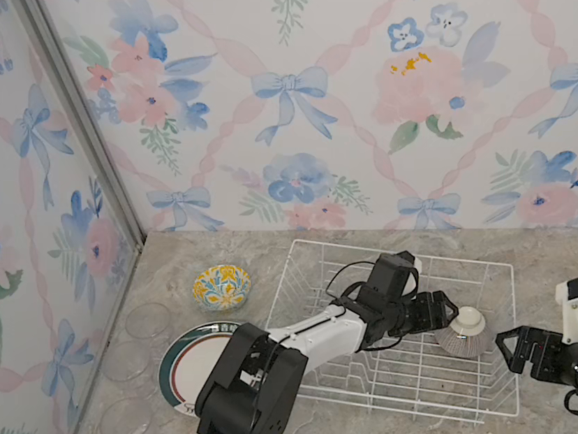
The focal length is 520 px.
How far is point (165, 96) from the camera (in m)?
0.996
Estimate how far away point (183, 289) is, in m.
1.127
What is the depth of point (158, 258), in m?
1.197
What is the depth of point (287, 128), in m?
1.046
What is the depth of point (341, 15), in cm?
88.5
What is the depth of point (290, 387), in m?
0.571
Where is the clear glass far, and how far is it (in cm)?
(146, 321), 106.3 cm
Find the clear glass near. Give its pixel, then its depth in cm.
(393, 402), 87.2 cm
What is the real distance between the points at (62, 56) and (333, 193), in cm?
56.1
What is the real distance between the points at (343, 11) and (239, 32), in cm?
18.5
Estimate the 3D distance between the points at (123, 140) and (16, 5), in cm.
27.9
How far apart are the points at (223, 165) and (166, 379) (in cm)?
46.5
